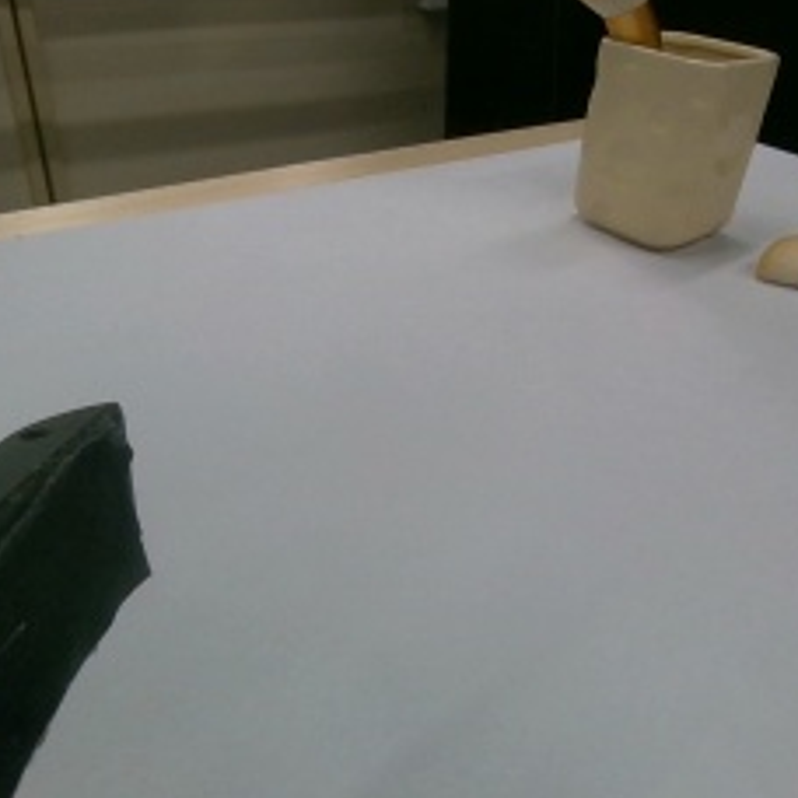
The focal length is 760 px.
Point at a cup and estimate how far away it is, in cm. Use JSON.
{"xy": [677, 103], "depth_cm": 40.3}
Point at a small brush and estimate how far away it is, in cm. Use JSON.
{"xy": [796, 267], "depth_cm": 41.8}
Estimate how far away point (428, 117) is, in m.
1.95
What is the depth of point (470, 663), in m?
0.20
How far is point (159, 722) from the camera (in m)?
0.18
